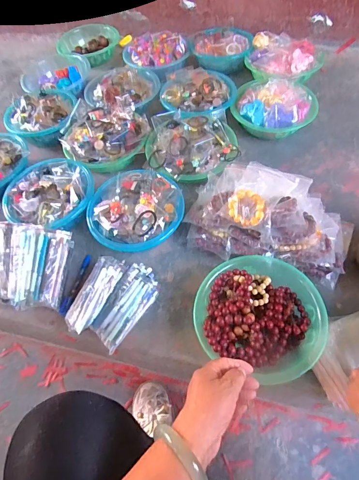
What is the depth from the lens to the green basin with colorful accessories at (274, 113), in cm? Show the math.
Opposite edges: (229, 109), (319, 109)
Real size across the view ≈ 25.8 cm
Apparent size = 319 − 229 = 90 px
Focal length ≈ 320 px
Depth = focal length × real size / apparent size = 320 × 25.8 / 90 = 91.7 cm
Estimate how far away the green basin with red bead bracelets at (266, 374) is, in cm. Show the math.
Opposite edges: (192, 321), (329, 321)
Real size across the view ≈ 26.6 cm
Apparent size = 329 − 192 = 137 px
Depth = focal length × real size / apparent size = 320 × 26.6 / 137 = 62.1 cm
